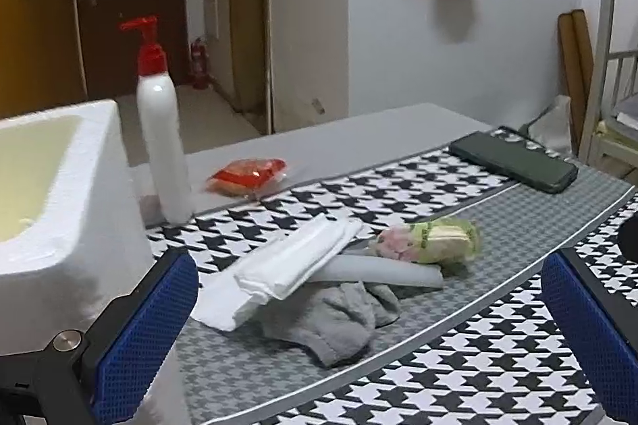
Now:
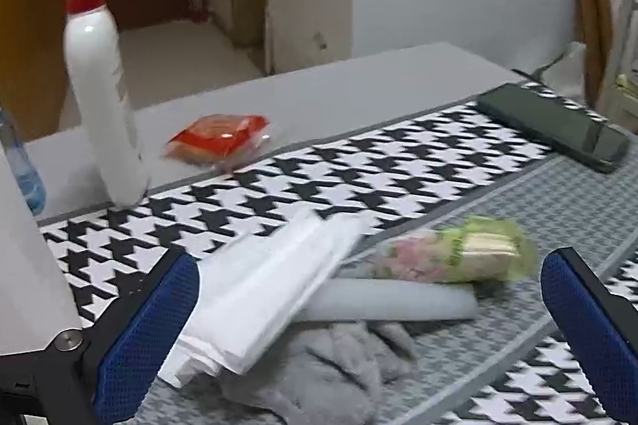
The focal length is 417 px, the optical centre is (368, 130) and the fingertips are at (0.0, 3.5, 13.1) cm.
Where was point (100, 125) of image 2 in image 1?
[165, 162]
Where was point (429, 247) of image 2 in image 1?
[405, 235]
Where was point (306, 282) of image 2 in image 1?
[320, 255]
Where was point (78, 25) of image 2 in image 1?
[149, 85]
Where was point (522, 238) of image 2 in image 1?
[474, 232]
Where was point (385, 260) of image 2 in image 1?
[375, 245]
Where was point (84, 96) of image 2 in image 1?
[152, 140]
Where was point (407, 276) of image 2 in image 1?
[392, 256]
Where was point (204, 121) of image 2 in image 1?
[236, 163]
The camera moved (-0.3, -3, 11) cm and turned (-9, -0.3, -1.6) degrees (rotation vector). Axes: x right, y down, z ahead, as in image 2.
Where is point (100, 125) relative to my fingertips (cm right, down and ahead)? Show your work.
Same point in image 1: (165, 162)
Lens distortion: too large to triangulate
Estimated depth ≈ 24.2 cm
Right of the camera ≈ -18.2 cm
Down from the camera ≈ -0.4 cm
From the fingertips = (right, down, depth) - fingertips = (-18.2, -0.4, 24.2) - (0.0, 3.5, 13.1) = (-18.2, -3.9, 11.1) cm
If I closed now, would that point be between the fingertips? no
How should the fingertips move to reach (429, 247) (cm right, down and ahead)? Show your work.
Same point in image 1: (405, 235)
Lens distortion: small
With the camera's turn undone = (405, 235) rotated by (9, 0.3, 1.6) degrees = (404, 168)
Disparity in y = 168 - 247 = -79 px
Pixels from centre = 168 - 130 = 38 px
Depth = (focal length × move down - pixels from centre × move ahead) / disparity = (417 × (-3) - 38 × 11) / (-79) = (-1251 - 418) / (-79) = -1669 / (-79) = 21.1 cm
Right of the camera ≈ 3.2 cm
Down from the camera ≈ 6.2 cm
From the fingertips = (right, down, depth) - fingertips = (3.2, 6.2, 21.1) - (0.0, 3.5, 13.1) = (3.2, 2.7, 8.0) cm
If I closed now, would that point be between the fingertips? no
